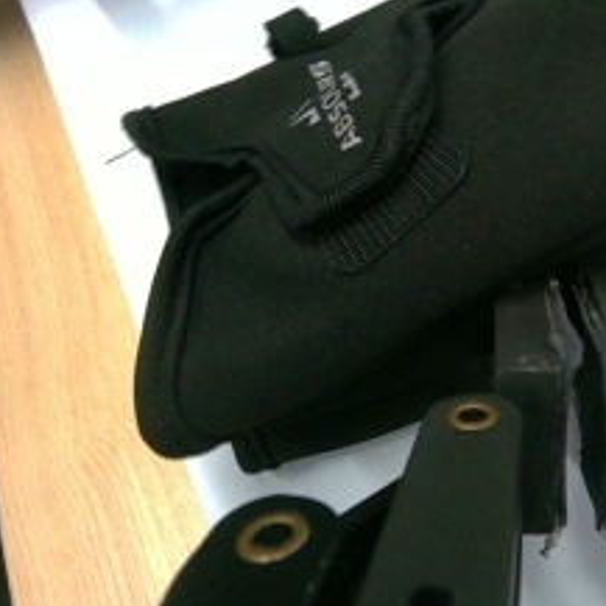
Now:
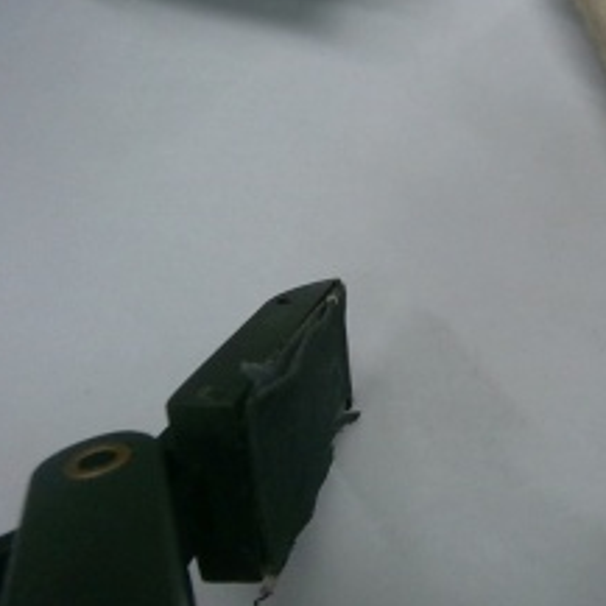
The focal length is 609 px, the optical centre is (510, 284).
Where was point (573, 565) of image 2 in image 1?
out of view
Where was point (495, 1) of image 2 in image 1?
out of view
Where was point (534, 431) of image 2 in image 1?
out of view
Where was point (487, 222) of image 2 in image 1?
out of view
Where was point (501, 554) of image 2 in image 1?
out of view
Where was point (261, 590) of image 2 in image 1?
on the gripper
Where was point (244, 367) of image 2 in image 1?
on the gripper
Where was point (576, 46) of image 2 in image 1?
out of view
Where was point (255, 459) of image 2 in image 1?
on the gripper
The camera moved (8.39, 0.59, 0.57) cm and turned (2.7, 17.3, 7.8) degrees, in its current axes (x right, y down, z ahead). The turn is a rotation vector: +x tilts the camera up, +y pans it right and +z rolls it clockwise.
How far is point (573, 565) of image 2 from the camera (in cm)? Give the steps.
Same point in image 1: out of view, so can't triangulate
Estimated depth ≈ 9.3 cm
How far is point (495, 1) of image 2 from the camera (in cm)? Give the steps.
Same point in image 1: out of view, so can't triangulate
Estimated depth ≈ 15.8 cm
